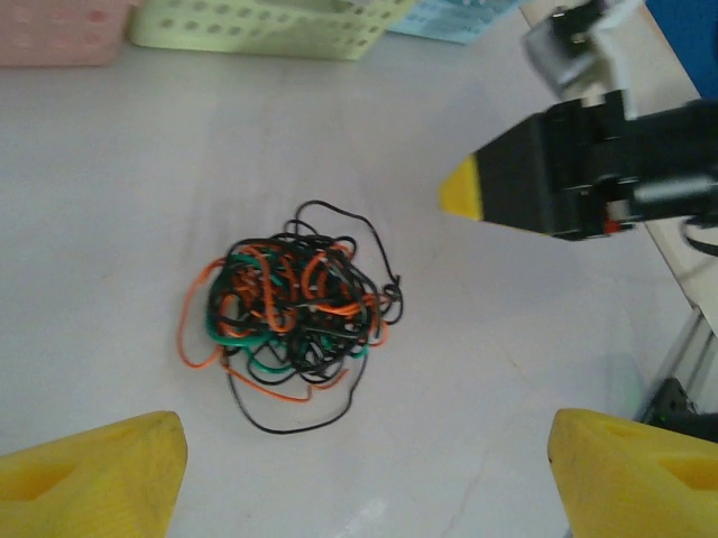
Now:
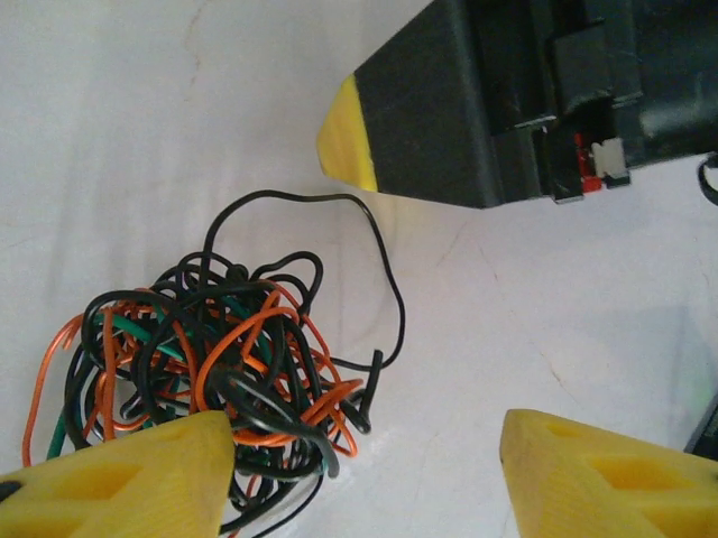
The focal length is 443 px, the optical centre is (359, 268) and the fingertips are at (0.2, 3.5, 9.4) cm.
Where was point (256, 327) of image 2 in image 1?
[331, 256]
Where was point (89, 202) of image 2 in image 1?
[206, 207]
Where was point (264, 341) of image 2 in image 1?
[335, 265]
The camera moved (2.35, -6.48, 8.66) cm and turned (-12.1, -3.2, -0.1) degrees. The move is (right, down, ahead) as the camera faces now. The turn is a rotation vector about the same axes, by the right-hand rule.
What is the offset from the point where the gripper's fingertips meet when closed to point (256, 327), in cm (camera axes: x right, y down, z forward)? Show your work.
Same point in image 1: (331, 256)
Lens distortion: small
With the camera's turn undone = (331, 256) rotated by (12.1, 3.2, 0.1) degrees = (356, 160)
Disparity in y = 160 − 327 = -167 px
Pixels from centre = 160 − 268 = -108 px
Depth = (focal length × move down − pixels from centre × move ahead) / disparity = (443 × (-6.48) − (-108) × 8.66) / (-167) = (-2870.64 − (-935.28)) / (-167) = -1935.36 / (-167) = 11.6 cm
Right of the camera = (x − centre x) × depth / focal length = (256 − 359) × 11.6 / 443 = -2.7 cm
Down from the camera = (y − centre y) × depth / focal length = (327 − 268) × 11.6 / 443 = 1.5 cm
From the fingertips = (right, down, depth) − fingertips = (-2.7, 1.5, 11.6) − (0.2, 3.5, 9.4) = (-2.9, -2.0, 2.2) cm
Is that point where the fingertips would close? no
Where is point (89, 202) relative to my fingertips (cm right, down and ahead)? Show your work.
Same point in image 1: (206, 207)
Lens distortion: small
With the camera's turn undone = (206, 207) rotated by (12.1, 3.2, 0.1) degrees = (226, 109)
Disparity in x = 226 − 89 = 137 px
Pixels from centre = 226 − 359 = -133 px
Depth = (focal length × move right − pixels from centre × move ahead) / disparity = (443 × 2.35 − (-133) × 8.66) / 137 = (1041.05 − (-1151.78)) / 137 = 2192.83 / 137 = 16.0 cm
Right of the camera = (x − centre x) × depth / focal length = (89 − 359) × 16.0 / 443 = -9.8 cm
Down from the camera = (y − centre y) × depth / focal length = (202 − 268) × 16.0 / 443 = -2.4 cm
From the fingertips = (right, down, depth) − fingertips = (-9.8, -2.4, 16.0) − (0.2, 3.5, 9.4) = (-10.0, -5.9, 6.6) cm
Is that point where the fingertips would close? no
